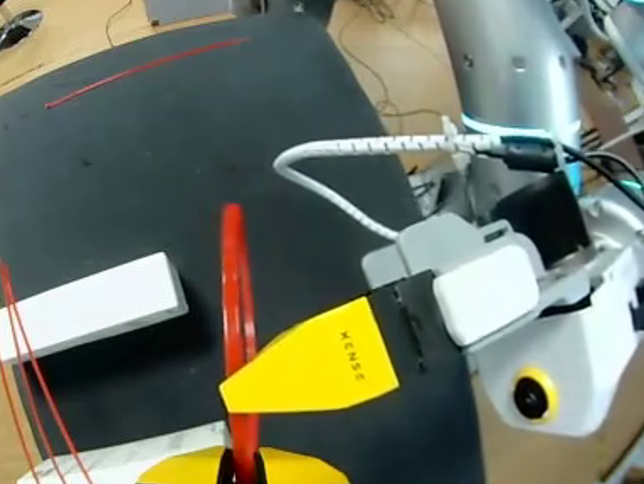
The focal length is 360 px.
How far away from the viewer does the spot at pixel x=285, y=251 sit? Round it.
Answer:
0.51 m
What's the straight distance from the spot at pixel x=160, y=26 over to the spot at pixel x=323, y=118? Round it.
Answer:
1.53 m
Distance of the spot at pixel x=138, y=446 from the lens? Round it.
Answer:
0.35 m
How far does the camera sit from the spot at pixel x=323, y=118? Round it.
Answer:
0.58 m
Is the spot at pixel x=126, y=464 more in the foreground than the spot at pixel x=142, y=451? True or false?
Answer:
true
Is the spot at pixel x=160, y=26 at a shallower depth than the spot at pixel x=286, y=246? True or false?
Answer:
false
